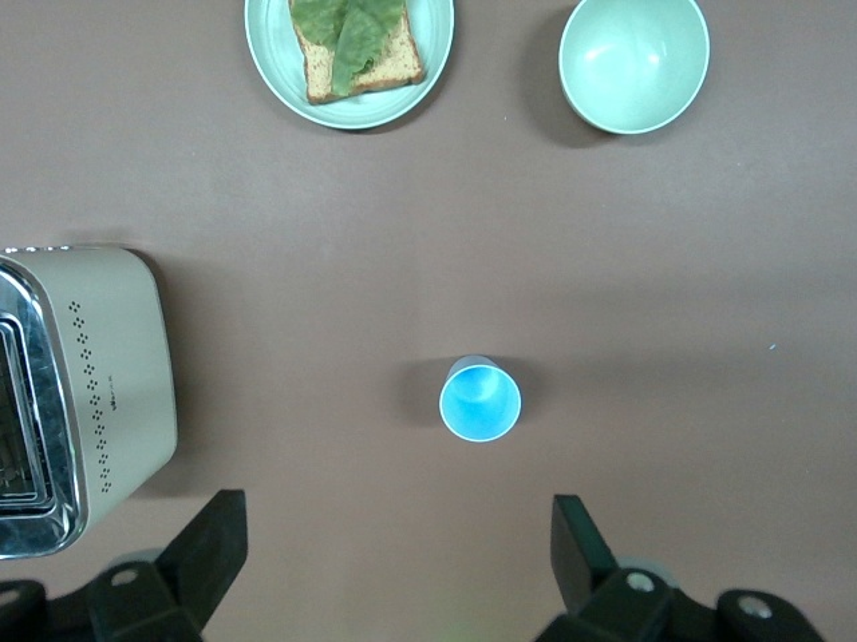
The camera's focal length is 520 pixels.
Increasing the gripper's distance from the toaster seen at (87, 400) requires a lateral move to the right.
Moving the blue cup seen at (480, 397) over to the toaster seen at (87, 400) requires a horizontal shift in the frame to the left.
